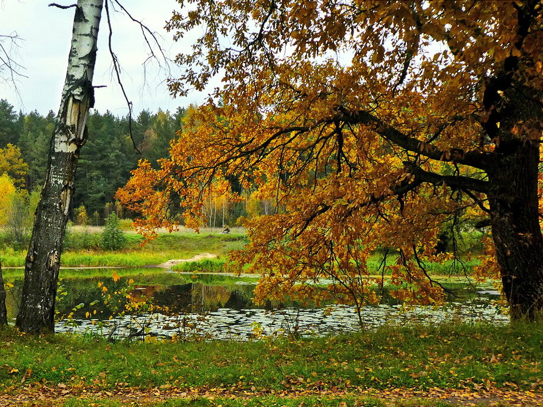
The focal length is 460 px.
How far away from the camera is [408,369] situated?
5205mm

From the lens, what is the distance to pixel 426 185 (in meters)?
8.36

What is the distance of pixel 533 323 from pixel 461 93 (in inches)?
126

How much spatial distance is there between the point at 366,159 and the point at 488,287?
1435 cm

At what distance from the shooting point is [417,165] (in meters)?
6.89

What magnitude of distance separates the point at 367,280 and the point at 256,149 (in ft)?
11.3

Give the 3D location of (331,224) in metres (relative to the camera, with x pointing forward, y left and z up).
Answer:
(7.31, -0.94, -0.33)

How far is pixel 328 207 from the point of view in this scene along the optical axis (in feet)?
25.2

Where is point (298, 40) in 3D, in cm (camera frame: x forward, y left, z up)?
(681, -39, 242)

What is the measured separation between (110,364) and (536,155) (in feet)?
21.3

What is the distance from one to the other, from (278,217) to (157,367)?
12.1 feet

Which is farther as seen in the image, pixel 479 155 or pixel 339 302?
pixel 339 302

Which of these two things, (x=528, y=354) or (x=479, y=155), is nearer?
(x=528, y=354)

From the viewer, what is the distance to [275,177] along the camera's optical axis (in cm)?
1026

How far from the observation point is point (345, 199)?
725cm

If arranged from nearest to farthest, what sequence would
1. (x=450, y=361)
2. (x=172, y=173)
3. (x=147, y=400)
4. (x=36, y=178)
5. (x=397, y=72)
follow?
(x=147, y=400), (x=450, y=361), (x=397, y=72), (x=172, y=173), (x=36, y=178)

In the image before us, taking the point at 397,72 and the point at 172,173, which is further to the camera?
the point at 172,173

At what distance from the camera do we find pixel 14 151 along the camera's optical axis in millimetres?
56689

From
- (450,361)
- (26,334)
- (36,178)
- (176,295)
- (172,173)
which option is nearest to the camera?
(450,361)

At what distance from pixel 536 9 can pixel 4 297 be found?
27.1 ft

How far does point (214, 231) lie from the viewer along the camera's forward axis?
40.7m

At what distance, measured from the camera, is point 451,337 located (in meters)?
6.49

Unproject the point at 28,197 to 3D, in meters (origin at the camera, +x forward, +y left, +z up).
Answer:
(44.81, 24.66, 0.61)
